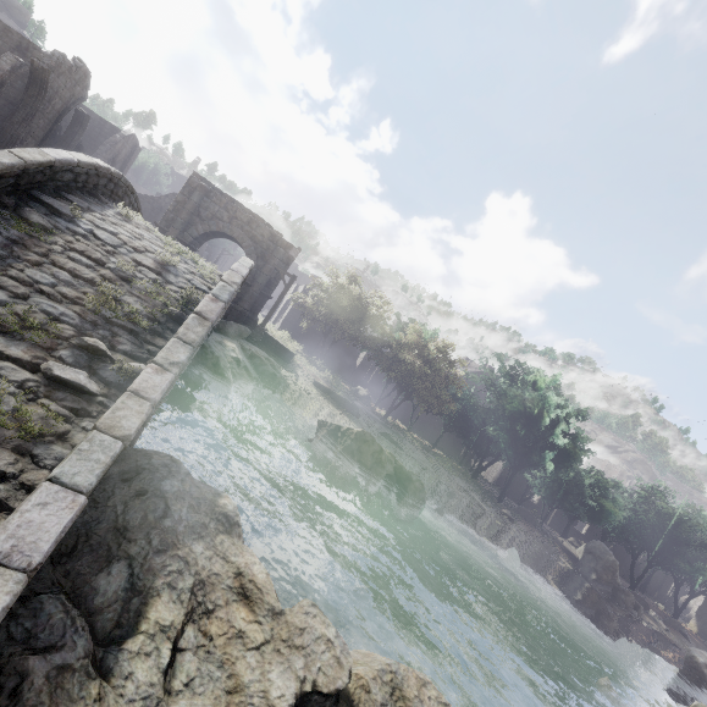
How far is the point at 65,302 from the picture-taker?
18.2 ft

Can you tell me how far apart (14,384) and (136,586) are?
2.57 metres

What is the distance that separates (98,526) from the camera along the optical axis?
405 centimetres

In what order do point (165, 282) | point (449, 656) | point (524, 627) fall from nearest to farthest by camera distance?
point (165, 282), point (449, 656), point (524, 627)

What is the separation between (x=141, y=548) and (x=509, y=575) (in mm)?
22959

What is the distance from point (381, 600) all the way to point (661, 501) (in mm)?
45880

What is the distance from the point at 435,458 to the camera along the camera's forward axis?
31993 mm

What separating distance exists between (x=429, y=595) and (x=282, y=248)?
19.6 m

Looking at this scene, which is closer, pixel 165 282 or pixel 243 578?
pixel 243 578

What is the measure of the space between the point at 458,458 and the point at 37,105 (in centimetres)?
5254

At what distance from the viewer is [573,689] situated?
1414 centimetres

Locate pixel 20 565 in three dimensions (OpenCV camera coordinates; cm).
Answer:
(-205, 130, 244)

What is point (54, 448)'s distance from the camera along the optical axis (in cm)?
402

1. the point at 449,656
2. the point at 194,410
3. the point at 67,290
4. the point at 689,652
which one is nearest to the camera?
the point at 67,290

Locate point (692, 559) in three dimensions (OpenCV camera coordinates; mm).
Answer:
(38329, 23214, 44994)

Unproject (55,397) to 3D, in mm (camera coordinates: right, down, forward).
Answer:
(-3402, 496, 4468)

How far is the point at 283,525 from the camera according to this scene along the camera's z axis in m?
10.0

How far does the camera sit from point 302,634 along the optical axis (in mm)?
3975

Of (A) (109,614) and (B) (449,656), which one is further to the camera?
(B) (449,656)

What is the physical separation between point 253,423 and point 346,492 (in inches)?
186

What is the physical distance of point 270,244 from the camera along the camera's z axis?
945 inches

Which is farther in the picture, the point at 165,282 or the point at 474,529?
the point at 474,529

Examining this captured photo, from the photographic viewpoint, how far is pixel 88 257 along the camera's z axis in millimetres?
6516
